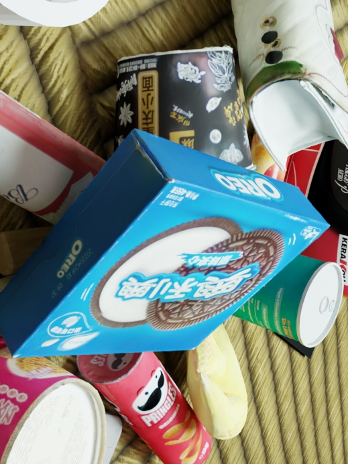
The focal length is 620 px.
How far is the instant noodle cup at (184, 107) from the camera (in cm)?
56.2
